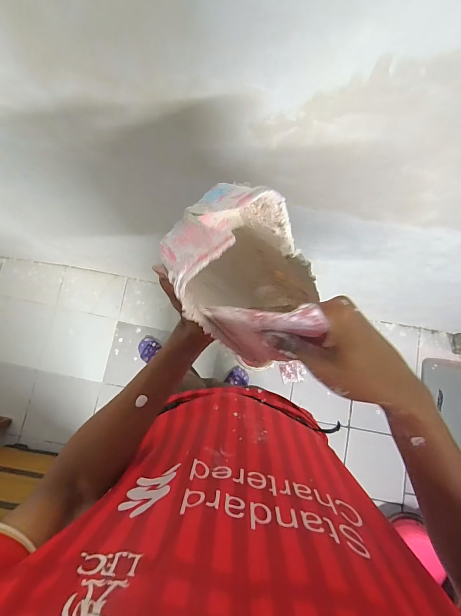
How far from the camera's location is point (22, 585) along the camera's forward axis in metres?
0.18

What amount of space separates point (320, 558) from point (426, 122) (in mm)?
463

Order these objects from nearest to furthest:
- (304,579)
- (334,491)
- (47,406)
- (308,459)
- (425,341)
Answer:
(304,579)
(334,491)
(308,459)
(47,406)
(425,341)

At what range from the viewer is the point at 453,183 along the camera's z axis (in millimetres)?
499

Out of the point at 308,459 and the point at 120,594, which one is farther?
the point at 308,459

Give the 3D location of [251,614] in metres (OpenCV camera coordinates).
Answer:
(0.012, 0.174, 0.182)

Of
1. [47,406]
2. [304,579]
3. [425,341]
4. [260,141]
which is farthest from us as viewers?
[425,341]

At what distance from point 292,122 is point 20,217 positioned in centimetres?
138.0

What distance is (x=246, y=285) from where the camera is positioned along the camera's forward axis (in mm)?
410

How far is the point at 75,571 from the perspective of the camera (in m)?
0.19

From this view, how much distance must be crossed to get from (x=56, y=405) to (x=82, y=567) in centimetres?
142.8

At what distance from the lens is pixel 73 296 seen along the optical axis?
1524 millimetres

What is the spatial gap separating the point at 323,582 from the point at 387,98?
1.528 feet

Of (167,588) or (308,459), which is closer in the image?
(167,588)

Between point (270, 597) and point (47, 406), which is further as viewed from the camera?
point (47, 406)

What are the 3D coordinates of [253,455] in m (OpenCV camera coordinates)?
(0.025, 0.165, 0.358)

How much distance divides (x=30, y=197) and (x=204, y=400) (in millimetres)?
1246

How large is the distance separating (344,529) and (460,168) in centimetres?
49.3

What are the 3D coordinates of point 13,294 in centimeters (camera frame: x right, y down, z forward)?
(-103.3, -6.4, 152.6)

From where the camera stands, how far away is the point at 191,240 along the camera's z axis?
0.894 feet

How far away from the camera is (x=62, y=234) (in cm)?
143.2

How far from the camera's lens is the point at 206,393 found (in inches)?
22.31

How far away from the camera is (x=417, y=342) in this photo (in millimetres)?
1565
